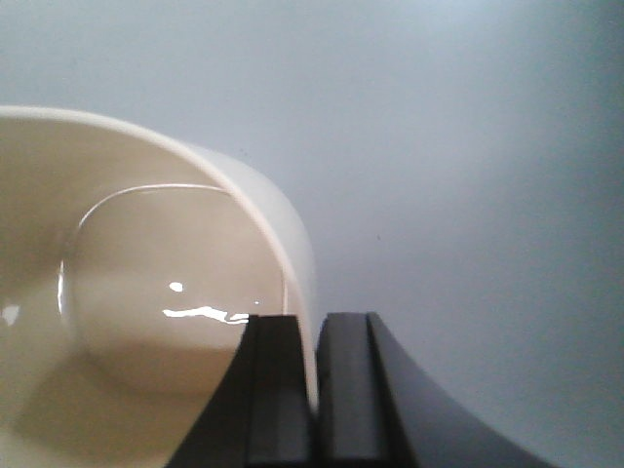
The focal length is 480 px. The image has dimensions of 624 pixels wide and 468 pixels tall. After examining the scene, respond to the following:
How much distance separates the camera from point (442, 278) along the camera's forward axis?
44.70 inches

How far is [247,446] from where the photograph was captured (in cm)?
6.9

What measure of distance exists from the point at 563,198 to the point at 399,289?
20.04 inches

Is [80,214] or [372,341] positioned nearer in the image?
[372,341]

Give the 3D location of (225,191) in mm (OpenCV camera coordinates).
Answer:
(-32, -10, 181)

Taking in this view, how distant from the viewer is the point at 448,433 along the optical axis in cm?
6.7

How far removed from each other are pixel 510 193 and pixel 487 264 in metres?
0.537

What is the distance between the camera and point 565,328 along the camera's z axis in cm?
149.4

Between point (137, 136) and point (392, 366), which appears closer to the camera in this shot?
point (392, 366)

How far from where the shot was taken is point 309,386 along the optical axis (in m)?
0.084

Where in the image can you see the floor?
(468,146)

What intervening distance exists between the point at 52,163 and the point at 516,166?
100.2cm

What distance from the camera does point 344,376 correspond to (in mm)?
86

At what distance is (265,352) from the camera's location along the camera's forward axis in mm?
92

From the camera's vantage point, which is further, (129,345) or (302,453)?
(129,345)

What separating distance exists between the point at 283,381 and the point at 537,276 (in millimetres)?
1446

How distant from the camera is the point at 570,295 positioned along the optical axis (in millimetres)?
1383

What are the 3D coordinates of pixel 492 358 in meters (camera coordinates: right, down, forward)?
(0.489, 0.379, 1.308)
